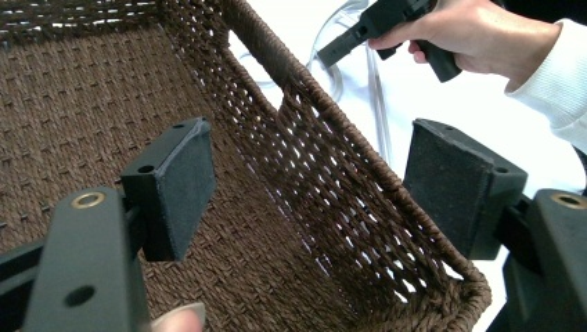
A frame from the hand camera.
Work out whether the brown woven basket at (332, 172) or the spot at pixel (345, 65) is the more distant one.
The spot at pixel (345, 65).
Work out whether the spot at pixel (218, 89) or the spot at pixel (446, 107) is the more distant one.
The spot at pixel (446, 107).
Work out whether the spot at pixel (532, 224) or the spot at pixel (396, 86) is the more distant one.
The spot at pixel (396, 86).
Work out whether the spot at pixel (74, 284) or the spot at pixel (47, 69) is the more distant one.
The spot at pixel (47, 69).
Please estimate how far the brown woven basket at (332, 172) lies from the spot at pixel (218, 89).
15.1 centimetres.
